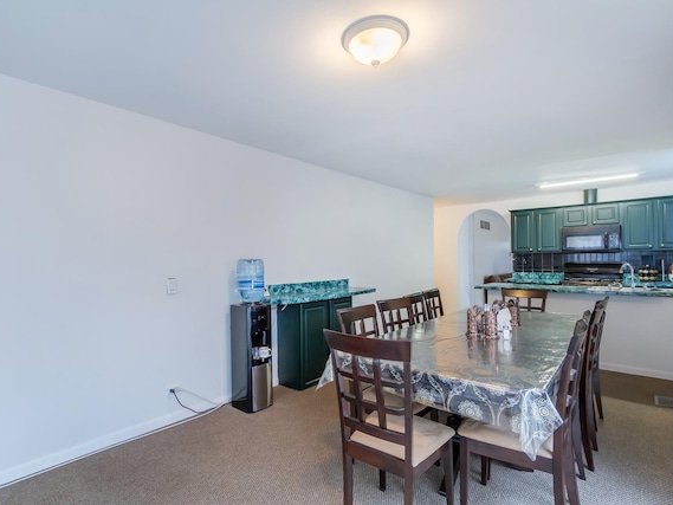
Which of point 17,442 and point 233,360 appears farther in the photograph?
point 233,360

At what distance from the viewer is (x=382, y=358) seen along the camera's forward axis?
1.62m

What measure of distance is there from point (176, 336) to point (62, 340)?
0.83 metres

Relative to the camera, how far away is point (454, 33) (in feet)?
6.44

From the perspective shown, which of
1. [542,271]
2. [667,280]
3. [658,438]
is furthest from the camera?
[542,271]

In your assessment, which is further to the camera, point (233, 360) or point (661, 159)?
point (661, 159)

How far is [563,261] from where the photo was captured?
690cm

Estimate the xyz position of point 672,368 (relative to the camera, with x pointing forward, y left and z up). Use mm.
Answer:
(4161, -3590, -1241)

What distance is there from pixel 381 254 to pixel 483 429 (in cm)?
386

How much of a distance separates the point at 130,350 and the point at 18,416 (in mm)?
738

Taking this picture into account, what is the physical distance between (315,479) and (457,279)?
21.6 feet

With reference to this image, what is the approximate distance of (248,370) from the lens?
3278 mm

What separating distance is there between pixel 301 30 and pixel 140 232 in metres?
1.96

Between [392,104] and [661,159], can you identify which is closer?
[392,104]

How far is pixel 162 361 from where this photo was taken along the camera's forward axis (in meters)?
3.04

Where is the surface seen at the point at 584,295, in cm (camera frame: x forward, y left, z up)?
(466, -300, -51)

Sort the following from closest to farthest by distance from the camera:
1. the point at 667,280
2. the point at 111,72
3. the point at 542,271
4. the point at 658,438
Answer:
the point at 111,72 < the point at 658,438 < the point at 667,280 < the point at 542,271

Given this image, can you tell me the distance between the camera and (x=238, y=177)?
12.1ft

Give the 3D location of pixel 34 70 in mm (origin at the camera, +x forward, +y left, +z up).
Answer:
(2252, 1855, 1119)

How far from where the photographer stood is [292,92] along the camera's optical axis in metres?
2.60

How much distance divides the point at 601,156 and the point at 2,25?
5284mm

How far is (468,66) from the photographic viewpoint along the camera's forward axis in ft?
7.57

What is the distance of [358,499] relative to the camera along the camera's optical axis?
210 cm
